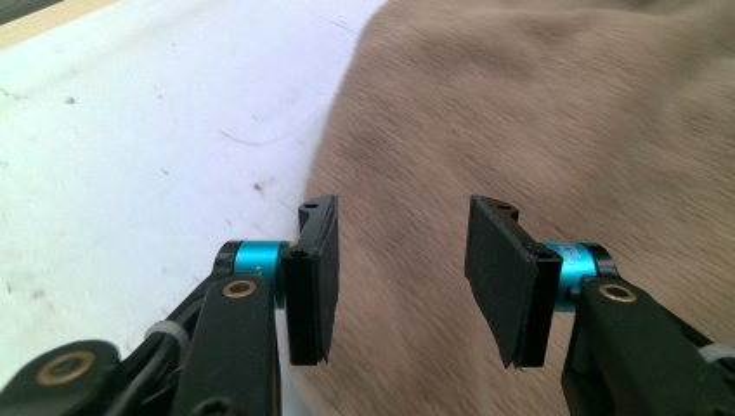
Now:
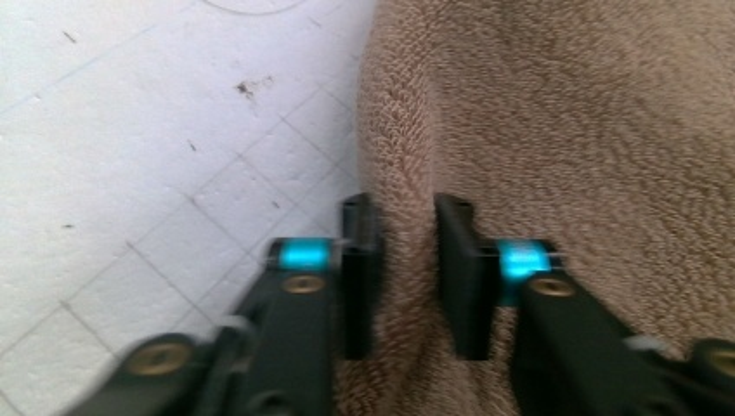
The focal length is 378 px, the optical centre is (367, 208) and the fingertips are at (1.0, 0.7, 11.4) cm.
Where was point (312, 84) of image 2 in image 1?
[298, 179]
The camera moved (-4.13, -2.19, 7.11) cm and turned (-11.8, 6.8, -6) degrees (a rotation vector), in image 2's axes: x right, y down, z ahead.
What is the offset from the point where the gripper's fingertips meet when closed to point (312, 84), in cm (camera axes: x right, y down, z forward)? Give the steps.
Same point in image 1: (298, 179)
Lens distortion: small
Without the rotation = (298, 179) rotated by (11.8, -6.8, 6) degrees = (254, 86)
Disparity in x = 254 - 312 = -58 px
Pixels from centre = 254 - 367 = -113 px
Depth = (focal length * move right - pixels from centre * move ahead) / disparity = (378 * (-4.13) - (-113) * 7.11) / (-58) = (-1561.14 - (-803.43)) / (-58) = -757.71 / (-58) = 13.1 cm
Right of the camera = (x - centre x) * depth / focal length = (312 - 367) * 13.1 / 378 = -1.9 cm
Down from the camera = (y - centre y) * depth / focal length = (84 - 208) * 13.1 / 378 = -4.3 cm
Offset = (right, down, depth) - fingertips = (-1.9, -4.3, 13.1) - (1.0, 0.7, 11.4) = (-2.9, -5.0, 1.7) cm
Would closing now pinch that exact spot? no
